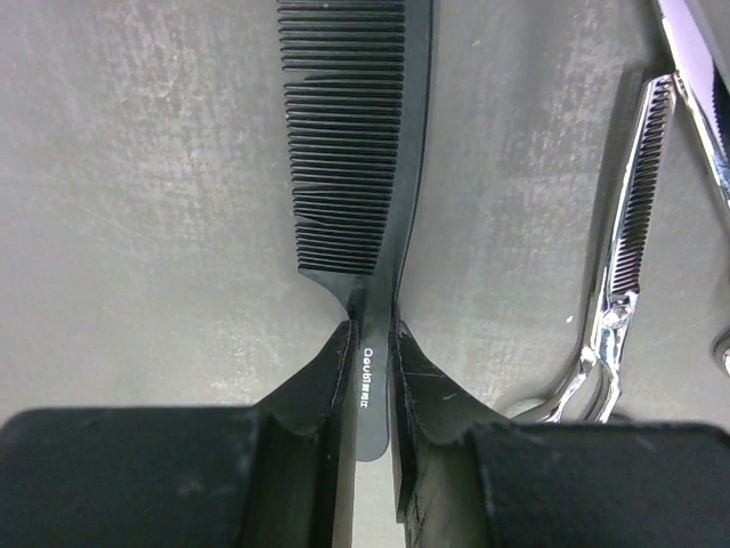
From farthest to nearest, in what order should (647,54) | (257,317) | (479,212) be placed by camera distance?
(257,317)
(479,212)
(647,54)

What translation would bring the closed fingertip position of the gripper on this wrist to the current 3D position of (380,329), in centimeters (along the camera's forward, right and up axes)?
(0.0, 0.2, 0.1)

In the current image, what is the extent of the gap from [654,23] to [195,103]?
0.112 meters

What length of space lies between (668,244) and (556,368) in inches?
2.19

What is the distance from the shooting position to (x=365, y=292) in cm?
14.1

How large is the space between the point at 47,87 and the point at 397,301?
0.113 meters

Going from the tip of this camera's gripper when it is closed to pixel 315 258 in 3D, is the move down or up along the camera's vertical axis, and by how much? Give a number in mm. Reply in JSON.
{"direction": "up", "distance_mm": 24}

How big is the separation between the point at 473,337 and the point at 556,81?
8.3 centimetres

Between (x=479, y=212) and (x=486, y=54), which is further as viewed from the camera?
(x=479, y=212)

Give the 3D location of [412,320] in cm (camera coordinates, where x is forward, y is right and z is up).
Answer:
(15.0, 1.4, -1.5)

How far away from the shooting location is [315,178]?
4.83 inches

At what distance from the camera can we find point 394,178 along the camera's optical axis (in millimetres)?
121

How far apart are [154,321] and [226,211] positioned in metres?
0.054

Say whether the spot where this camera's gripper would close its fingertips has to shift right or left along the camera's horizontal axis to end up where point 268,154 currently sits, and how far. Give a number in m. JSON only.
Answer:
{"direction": "left", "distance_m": 0.029}

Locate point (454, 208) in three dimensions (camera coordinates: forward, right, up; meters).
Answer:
(0.128, 0.024, 0.019)

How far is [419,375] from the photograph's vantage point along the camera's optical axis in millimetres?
97

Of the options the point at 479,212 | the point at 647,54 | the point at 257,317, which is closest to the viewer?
the point at 647,54

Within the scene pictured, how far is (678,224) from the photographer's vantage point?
0.415 feet

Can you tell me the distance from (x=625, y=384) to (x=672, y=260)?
0.053 meters

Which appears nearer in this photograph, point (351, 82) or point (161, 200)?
point (351, 82)

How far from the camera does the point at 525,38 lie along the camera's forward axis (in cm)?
10.3

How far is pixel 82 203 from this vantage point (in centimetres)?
13.2

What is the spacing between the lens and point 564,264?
13.6cm

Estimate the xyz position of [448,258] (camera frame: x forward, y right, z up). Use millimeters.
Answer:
(137, 24, 5)

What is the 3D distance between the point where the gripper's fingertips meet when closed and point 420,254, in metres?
0.032

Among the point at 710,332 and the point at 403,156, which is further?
the point at 710,332

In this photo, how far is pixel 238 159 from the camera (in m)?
0.122
